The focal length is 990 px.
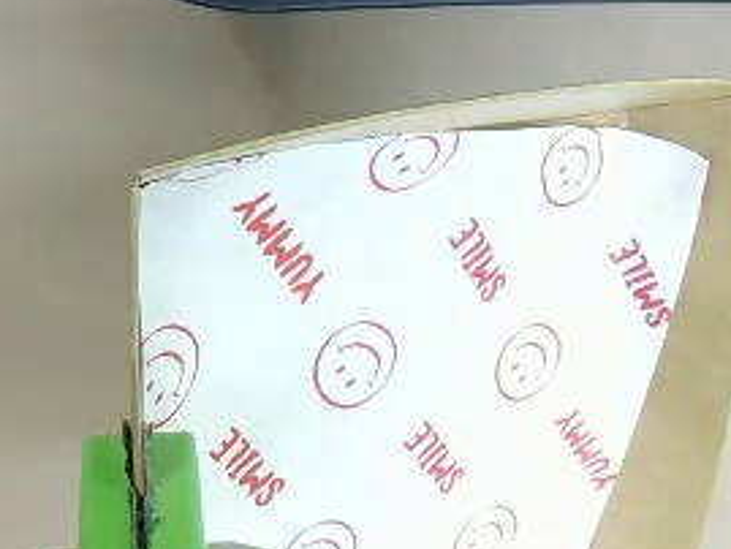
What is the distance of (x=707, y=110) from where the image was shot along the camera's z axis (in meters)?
0.201

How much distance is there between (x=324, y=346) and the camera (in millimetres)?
173

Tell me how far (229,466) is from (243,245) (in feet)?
0.137

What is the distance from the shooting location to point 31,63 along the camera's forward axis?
0.312m

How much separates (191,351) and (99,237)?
0.181 meters

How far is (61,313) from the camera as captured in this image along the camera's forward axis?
0.332m

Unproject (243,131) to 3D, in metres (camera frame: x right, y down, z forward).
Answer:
(-0.041, -0.049, 0.332)

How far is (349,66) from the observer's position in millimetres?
334

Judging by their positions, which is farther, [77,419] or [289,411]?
[77,419]

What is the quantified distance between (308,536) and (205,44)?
0.632 feet

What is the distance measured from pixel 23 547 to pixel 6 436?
47 millimetres

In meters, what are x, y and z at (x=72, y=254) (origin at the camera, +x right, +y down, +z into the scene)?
(-0.101, -0.006, 0.328)

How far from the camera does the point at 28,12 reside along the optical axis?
308 mm

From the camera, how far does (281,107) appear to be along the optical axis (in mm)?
333

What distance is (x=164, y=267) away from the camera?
154mm

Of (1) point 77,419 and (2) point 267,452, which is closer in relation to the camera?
(2) point 267,452

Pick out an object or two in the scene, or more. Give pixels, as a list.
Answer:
- box [441, 368]
